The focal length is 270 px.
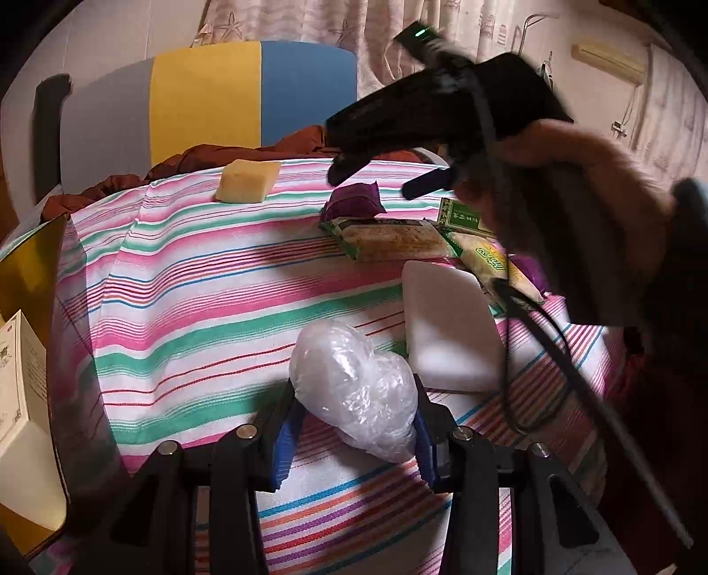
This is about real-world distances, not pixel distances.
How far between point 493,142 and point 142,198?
38.7 centimetres

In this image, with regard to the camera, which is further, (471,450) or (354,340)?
(354,340)

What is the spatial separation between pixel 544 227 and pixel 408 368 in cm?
9.1

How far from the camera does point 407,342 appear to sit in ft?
0.483

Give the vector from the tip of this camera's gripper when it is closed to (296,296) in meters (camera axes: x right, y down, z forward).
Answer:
(-0.036, -0.043, 0.042)

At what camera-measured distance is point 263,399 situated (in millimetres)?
119

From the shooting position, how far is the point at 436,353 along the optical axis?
13.5 cm

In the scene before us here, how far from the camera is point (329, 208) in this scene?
0.230 metres

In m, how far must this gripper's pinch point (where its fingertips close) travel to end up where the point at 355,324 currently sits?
0.041

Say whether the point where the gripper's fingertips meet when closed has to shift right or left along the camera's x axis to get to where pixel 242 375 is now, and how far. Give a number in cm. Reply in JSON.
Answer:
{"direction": "left", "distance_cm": 5.5}

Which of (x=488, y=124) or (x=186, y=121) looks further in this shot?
(x=186, y=121)

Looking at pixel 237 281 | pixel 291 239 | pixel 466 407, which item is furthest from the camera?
pixel 291 239

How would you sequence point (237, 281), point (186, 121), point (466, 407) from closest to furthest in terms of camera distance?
point (466, 407) < point (237, 281) < point (186, 121)

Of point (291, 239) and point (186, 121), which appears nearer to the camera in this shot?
point (291, 239)

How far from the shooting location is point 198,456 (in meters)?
0.066

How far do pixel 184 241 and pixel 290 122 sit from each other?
81.4 centimetres

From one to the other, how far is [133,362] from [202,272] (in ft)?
0.274

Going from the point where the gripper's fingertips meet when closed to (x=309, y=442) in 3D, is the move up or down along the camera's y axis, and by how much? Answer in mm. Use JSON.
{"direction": "down", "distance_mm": 24}

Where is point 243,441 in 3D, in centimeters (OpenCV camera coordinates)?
(-3.3, 4.0, 7.1)

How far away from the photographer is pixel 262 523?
0.259ft

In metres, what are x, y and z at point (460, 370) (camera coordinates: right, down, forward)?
(0.056, 0.032, 0.130)

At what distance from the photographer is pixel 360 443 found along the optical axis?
0.289 ft

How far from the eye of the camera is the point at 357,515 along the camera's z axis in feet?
0.288

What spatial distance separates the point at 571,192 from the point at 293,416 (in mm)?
147

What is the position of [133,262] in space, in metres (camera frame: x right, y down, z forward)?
(-0.189, -0.041, 0.176)

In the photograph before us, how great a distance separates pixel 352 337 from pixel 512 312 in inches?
6.09

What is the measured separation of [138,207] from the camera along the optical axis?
24.1 centimetres
